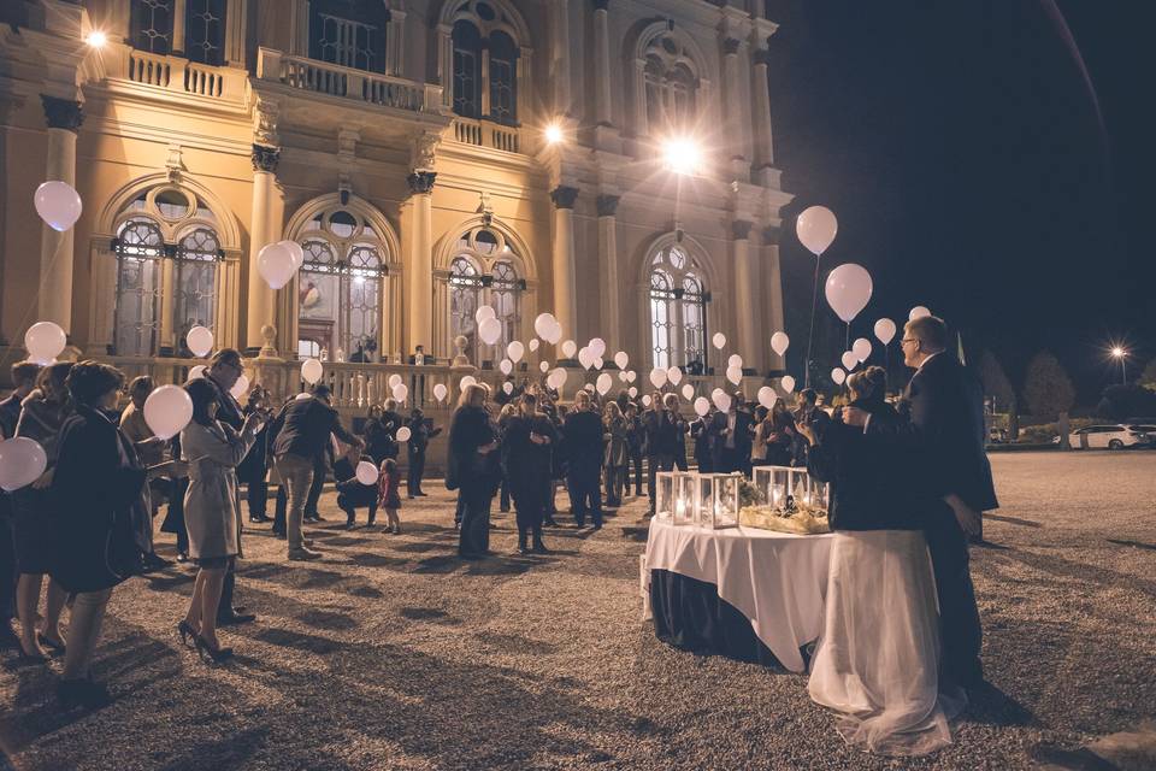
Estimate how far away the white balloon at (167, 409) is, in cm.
370.9
